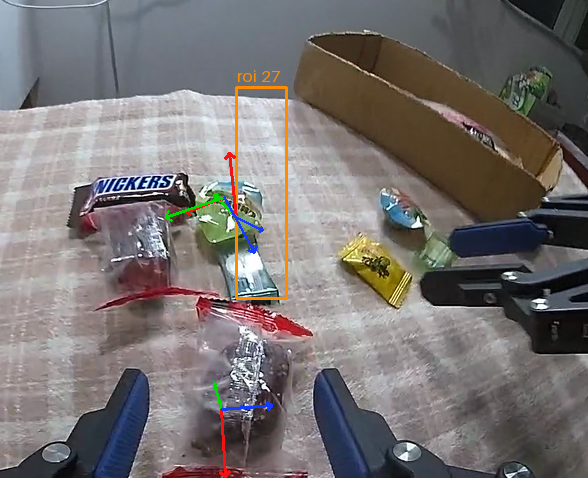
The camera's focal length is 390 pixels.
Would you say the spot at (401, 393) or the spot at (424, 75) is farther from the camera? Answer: the spot at (424, 75)
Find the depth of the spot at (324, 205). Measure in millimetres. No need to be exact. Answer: 256 mm
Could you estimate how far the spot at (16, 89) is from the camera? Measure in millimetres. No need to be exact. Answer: 455 mm
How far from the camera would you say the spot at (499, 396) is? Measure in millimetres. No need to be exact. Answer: 184 mm
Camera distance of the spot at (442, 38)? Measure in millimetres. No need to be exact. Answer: 746 mm
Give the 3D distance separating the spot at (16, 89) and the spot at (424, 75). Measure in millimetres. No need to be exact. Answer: 580 mm
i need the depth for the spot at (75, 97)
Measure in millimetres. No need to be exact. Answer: 625 mm
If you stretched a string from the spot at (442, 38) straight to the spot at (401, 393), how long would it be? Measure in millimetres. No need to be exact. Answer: 831 mm
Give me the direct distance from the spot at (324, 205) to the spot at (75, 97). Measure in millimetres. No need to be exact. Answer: 621 mm
